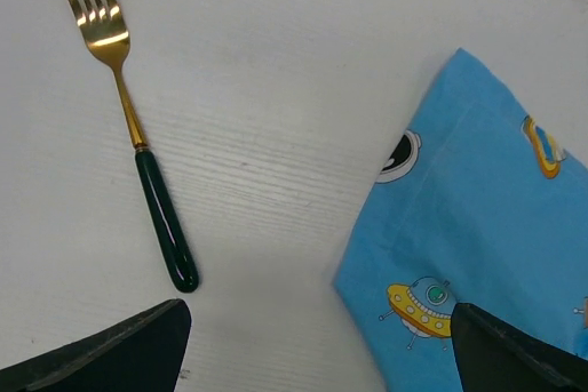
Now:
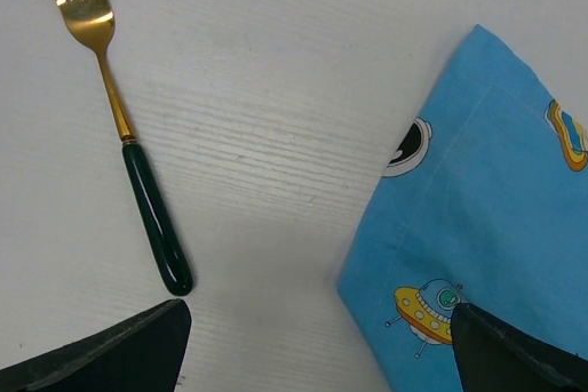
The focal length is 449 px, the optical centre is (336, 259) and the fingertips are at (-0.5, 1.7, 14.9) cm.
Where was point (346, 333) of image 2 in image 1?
[342, 327]
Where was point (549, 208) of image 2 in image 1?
[527, 211]
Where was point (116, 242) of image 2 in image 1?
[126, 243]
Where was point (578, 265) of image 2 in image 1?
[553, 262]
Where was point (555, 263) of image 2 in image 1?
[533, 261]
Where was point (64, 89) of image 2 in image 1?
[81, 101]
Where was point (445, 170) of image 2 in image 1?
[433, 177]
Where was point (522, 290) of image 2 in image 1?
[504, 285]
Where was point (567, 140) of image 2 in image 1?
[541, 150]
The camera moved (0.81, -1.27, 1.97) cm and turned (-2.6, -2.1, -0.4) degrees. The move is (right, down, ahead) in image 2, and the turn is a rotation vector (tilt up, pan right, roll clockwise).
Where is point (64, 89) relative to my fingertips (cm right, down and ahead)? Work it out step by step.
In image 1: (81, 101)
Lens distortion: small
With the camera's turn undone = (81, 101) rotated by (2.6, 2.1, 0.4) degrees = (99, 79)
Disparity in x = 99 - 64 = 35 px
Pixels from centre = 99 - 336 = -237 px
Depth = (focal length × move right - pixels from centre × move ahead) / disparity = (449 × 0.81 - (-237) × 1.97) / 35 = (363.69 - (-466.89)) / 35 = 830.58 / 35 = 23.7 cm
Right of the camera ≈ -14.6 cm
Down from the camera ≈ -9.1 cm
From the fingertips = (right, down, depth) - fingertips = (-14.6, -9.1, 23.7) - (-0.5, 1.7, 14.9) = (-14.1, -10.8, 8.8) cm
Would closing now pinch that exact spot? no
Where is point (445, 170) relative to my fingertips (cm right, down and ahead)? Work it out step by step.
In image 1: (433, 177)
Lens distortion: small
With the camera's turn undone = (433, 177) rotated by (2.6, 2.1, 0.4) degrees = (452, 156)
Disparity in y = 156 - 170 = -14 px
Pixels from centre = 156 - 259 = -103 px
Depth = (focal length × move down - pixels from centre × move ahead) / disparity = (449 × (-1.27) - (-103) × 1.97) / (-14) = (-570.23 - (-202.91)) / (-14) = -367.32 / (-14) = 26.2 cm
Right of the camera = (x - centre x) × depth / focal length = (445 - 336) × 26.2 / 449 = 6.4 cm
Down from the camera = (y - centre y) × depth / focal length = (170 - 259) × 26.2 / 449 = -5.2 cm
From the fingertips = (right, down, depth) - fingertips = (6.4, -5.2, 26.2) - (-0.5, 1.7, 14.9) = (6.9, -6.9, 11.3) cm
Would closing now pinch that exact spot? no
